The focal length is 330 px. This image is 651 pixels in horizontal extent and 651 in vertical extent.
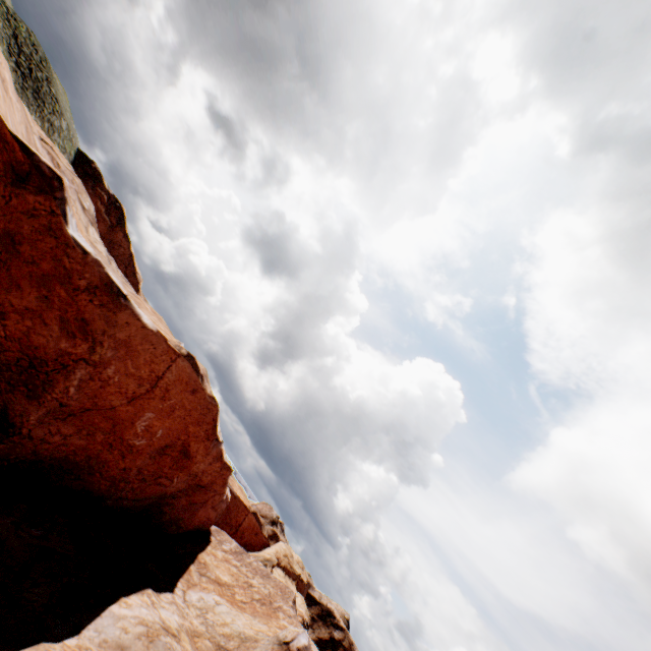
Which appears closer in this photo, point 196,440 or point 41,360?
point 41,360

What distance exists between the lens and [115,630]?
12008mm

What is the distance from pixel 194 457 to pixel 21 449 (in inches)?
336

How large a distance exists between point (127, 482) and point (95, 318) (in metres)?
11.2

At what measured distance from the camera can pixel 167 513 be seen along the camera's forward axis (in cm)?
2394

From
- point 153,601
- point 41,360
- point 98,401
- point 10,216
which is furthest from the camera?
point 153,601

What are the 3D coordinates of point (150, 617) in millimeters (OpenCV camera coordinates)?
(-7370, 12283, 13672)

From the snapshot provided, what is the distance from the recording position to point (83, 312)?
12.4m

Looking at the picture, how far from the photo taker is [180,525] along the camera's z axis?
25266mm

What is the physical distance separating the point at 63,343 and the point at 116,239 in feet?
159

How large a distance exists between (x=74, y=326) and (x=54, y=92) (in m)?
51.0

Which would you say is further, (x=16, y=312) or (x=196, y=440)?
(x=196, y=440)

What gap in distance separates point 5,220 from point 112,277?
3.78m

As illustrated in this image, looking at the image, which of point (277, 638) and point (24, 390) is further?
point (277, 638)

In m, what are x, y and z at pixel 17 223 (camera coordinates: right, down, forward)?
(-10.90, -3.62, 11.53)

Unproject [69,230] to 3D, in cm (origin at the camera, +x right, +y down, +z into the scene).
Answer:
(-943, -351, 1200)

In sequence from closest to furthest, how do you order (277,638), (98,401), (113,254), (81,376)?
(81,376) → (98,401) → (277,638) → (113,254)

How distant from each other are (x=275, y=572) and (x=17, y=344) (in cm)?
3814

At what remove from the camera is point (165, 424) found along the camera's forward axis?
670 inches

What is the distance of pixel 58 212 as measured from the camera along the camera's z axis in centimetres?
1182

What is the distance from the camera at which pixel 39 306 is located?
12.0m

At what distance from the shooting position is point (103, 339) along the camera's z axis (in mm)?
12984

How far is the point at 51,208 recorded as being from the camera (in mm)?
11758
